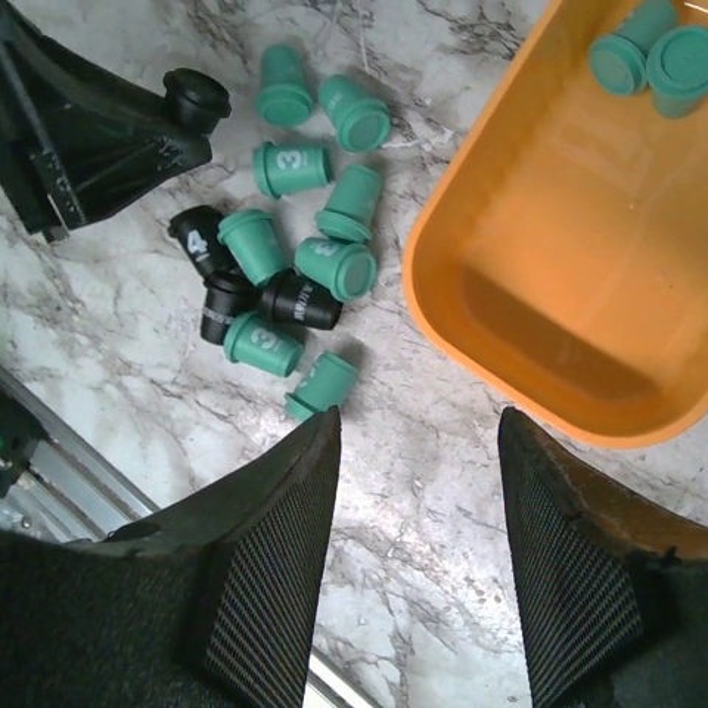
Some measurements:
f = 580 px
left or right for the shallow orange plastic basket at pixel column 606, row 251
right
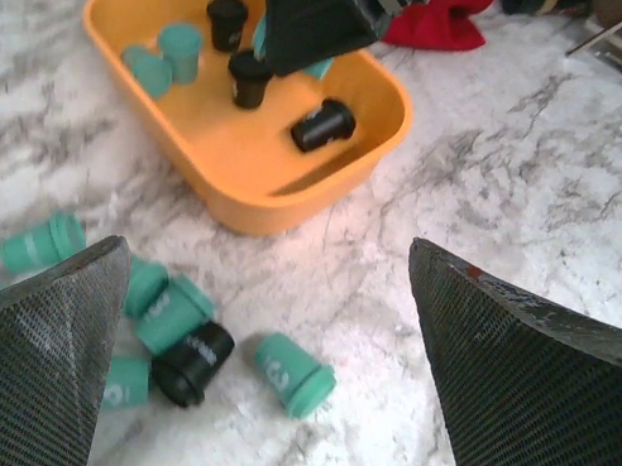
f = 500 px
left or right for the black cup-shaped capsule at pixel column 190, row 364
left
